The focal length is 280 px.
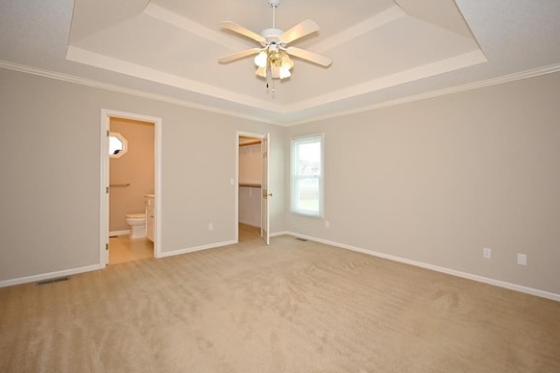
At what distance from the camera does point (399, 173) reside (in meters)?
4.24

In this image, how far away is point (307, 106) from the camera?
486 centimetres

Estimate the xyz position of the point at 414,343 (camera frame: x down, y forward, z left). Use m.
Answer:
(1.20, 2.13, -1.03)

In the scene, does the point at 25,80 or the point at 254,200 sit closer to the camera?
the point at 25,80

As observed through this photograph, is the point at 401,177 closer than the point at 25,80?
No

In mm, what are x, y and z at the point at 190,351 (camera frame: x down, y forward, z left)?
(1191, 2010, 646)

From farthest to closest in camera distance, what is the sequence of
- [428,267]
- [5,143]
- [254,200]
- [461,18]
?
1. [254,200]
2. [428,267]
3. [5,143]
4. [461,18]

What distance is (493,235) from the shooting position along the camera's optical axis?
11.0ft

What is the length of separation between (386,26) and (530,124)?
6.41 feet

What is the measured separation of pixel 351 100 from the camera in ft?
14.3

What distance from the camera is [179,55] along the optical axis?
354 centimetres

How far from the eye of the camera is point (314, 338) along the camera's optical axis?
218 cm

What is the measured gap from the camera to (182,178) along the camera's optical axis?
15.0 feet

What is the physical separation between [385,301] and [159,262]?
3099mm

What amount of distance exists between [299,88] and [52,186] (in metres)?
3.76

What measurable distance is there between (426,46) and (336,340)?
3188mm

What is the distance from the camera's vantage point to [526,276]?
10.3 feet

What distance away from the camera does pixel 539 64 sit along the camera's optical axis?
291 cm

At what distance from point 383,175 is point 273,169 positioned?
93.6 inches

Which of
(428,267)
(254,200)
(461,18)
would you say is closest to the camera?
(461,18)

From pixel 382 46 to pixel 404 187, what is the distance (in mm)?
2009

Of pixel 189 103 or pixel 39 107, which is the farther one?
pixel 189 103

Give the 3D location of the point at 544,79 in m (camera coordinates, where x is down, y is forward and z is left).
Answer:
(-1.17, 3.03, -2.89)
